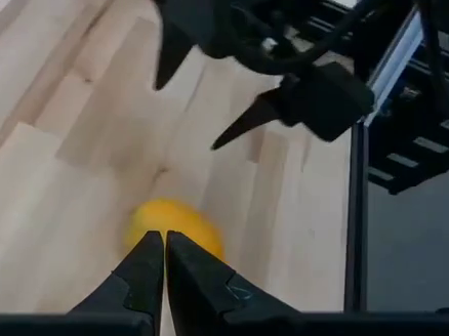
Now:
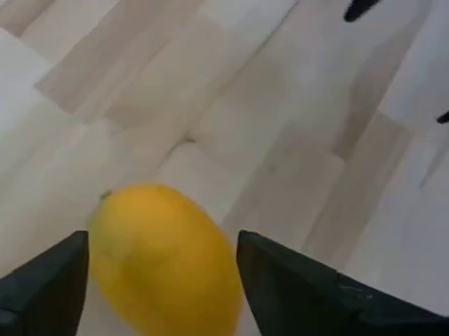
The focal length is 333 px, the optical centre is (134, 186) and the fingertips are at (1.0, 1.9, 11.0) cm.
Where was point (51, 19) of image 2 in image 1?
[52, 110]
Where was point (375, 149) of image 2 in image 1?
[271, 151]
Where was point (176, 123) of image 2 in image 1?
[152, 162]
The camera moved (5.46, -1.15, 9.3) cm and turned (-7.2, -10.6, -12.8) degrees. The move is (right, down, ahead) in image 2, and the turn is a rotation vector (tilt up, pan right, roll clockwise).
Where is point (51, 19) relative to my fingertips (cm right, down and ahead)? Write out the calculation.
In image 1: (52, 110)
Lens distortion: small
Corrected for the turn = (52, 110) rotated by (7.2, 10.6, 12.8) degrees = (137, 57)
Disparity in x = 137 - 51 = 86 px
Pixels from centre = 137 - 134 = 3 px
Depth = (focal length × move right - pixels from centre × move ahead) / disparity = (333 × 5.46 - 3 × 9.3) / 86 = (1818.18 - 27.9) / 86 = 1790.28 / 86 = 20.8 cm
Right of the camera = (x - centre x) × depth / focal length = (51 - 134) × 20.8 / 333 = -5.2 cm
Down from the camera = (y - centre y) × depth / focal length = (19 - 186) × 20.8 / 333 = -10.4 cm
Offset = (right, down, depth) - fingertips = (-5.2, -10.4, 20.8) - (1.0, 1.9, 11.0) = (-6.2, -12.3, 9.8) cm
If I closed now, would that point be between the fingertips? no
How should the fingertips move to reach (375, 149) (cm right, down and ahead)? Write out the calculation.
In image 1: (271, 151)
Lens distortion: small, but the shift is too small to rely on once the turn is undone
Estimated depth ≈ 20.4 cm
Right of the camera ≈ 15.0 cm
Down from the camera ≈ -2.3 cm
Offset = (right, down, depth) - fingertips = (15.0, -2.3, 20.4) - (1.0, 1.9, 11.0) = (14.0, -4.2, 9.4) cm
If I closed now, would that point be between the fingertips? no
